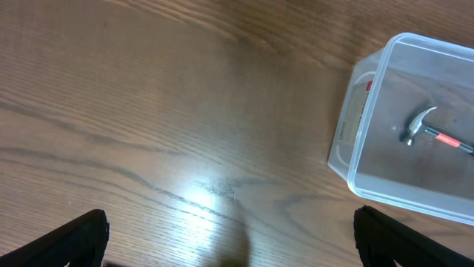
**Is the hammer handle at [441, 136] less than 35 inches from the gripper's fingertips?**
Yes

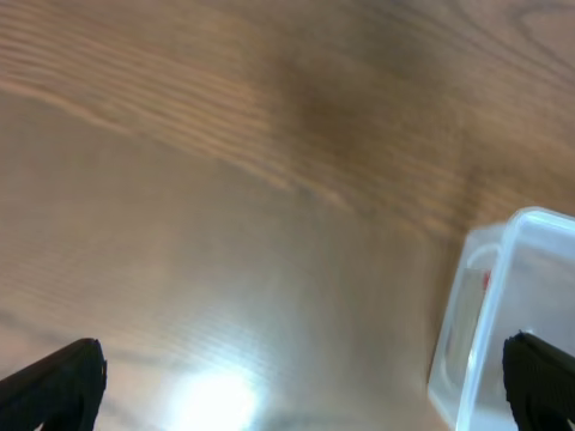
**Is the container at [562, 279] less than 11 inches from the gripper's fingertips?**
No

